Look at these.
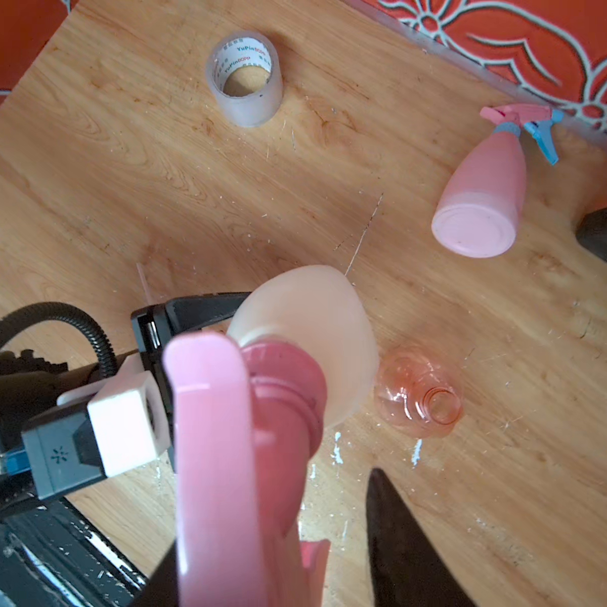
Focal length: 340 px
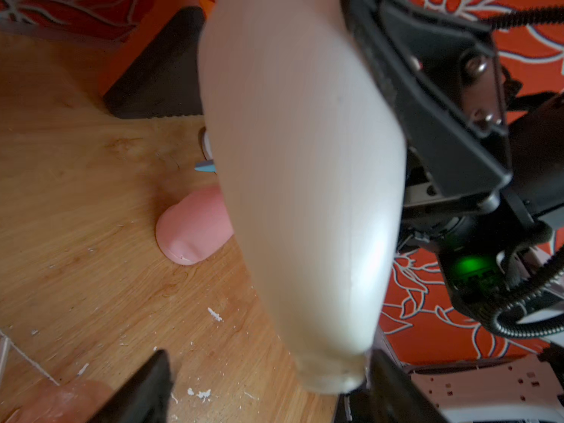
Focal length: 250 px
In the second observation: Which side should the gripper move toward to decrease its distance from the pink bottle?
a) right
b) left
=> b
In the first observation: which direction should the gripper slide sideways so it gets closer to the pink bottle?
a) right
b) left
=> a
